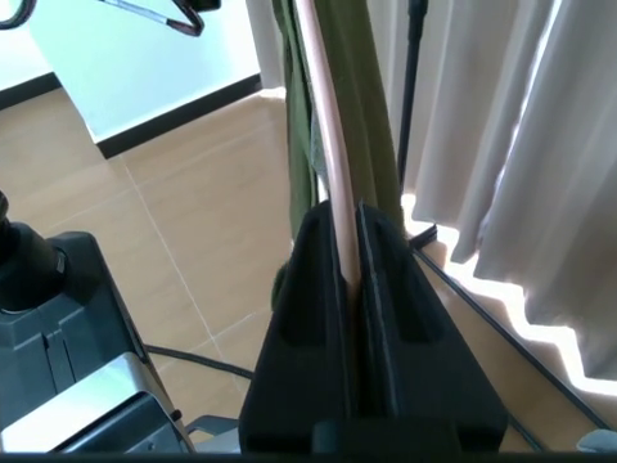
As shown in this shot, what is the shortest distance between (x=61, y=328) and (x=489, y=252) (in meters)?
1.064

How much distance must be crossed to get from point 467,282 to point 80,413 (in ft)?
3.745

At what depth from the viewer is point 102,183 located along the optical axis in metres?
1.898

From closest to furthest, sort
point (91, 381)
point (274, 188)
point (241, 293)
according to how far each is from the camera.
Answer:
point (91, 381) < point (241, 293) < point (274, 188)

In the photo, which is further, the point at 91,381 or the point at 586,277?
the point at 586,277

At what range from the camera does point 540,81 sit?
2.539ft

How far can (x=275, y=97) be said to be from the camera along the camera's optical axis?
2076 millimetres

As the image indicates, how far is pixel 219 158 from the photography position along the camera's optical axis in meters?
1.855

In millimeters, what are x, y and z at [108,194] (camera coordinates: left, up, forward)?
(871, 160, 1847)

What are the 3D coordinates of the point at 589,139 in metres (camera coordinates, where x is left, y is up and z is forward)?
(-0.547, 0.178, 0.797)

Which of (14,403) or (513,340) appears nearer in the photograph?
(14,403)

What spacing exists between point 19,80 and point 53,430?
2556mm

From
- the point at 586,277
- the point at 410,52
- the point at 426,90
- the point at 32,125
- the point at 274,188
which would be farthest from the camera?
the point at 32,125

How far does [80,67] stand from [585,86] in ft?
5.797

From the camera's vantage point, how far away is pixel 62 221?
1788 millimetres

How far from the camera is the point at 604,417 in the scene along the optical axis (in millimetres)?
1008

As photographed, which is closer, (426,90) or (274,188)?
(426,90)

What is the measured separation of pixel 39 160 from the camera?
2.093m

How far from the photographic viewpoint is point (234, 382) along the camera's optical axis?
1223mm

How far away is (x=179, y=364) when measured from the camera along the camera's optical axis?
1.295m

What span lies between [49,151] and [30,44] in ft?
2.066

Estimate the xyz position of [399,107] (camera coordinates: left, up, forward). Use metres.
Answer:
(-0.265, 0.359, 1.208)

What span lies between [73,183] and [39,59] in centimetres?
91.2
